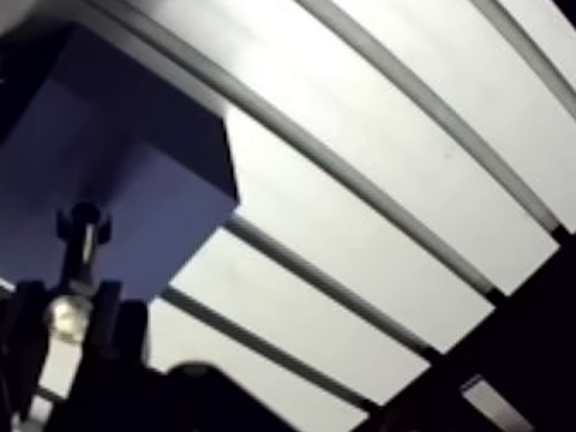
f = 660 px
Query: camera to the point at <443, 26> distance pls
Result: Approximately 0.266 m.
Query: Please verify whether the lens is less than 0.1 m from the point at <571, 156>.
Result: No.
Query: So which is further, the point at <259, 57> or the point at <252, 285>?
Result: The point at <252, 285>.
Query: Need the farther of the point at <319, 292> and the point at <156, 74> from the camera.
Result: The point at <319, 292>.
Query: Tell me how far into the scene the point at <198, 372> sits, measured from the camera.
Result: Approximately 0.127 m.
